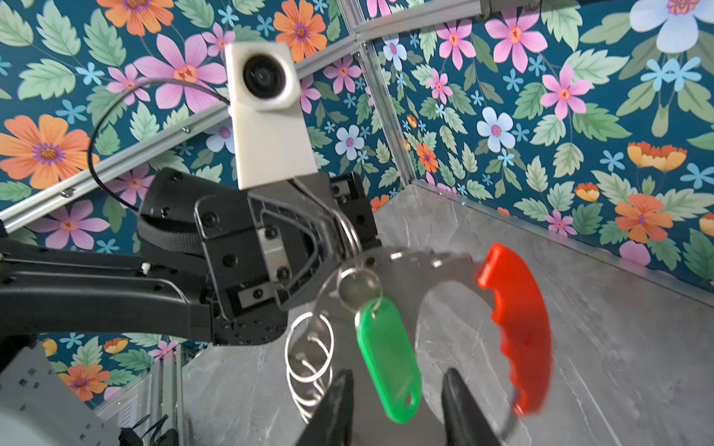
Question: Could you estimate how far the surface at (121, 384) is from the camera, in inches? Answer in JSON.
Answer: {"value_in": 29}

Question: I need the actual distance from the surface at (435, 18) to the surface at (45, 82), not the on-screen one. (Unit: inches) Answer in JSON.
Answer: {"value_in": 25}

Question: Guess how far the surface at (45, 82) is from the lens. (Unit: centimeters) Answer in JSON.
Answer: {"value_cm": 54}

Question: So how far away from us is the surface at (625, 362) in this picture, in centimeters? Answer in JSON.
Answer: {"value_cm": 34}

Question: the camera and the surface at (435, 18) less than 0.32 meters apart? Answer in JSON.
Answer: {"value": false}

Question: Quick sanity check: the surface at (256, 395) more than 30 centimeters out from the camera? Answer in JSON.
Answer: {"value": true}

